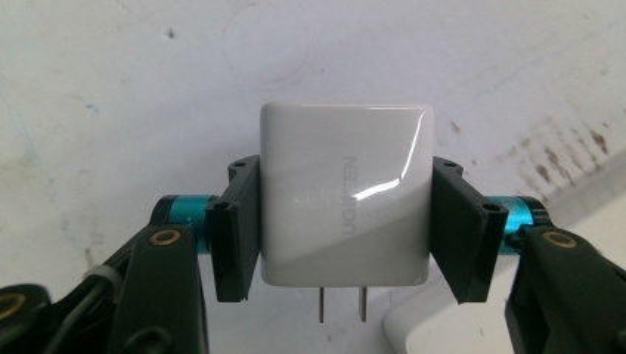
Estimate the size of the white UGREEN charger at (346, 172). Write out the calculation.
Actual span ≈ 5.3 cm
Endpoints: (346, 105), (346, 285)
Apparent span = 285 - 105 = 180 px
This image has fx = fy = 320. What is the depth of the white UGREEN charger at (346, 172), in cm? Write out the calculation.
Distance = focal length * actual span / apparent span = 320 * 5.3 / 180 = 9.4 cm
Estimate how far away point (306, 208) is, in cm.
9.4
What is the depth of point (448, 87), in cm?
19.3
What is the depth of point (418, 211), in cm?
9.5
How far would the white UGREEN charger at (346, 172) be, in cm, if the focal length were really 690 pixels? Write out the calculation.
Distance = focal length * actual span / apparent span = 690 * 5.3 / 180 = 20.3 cm
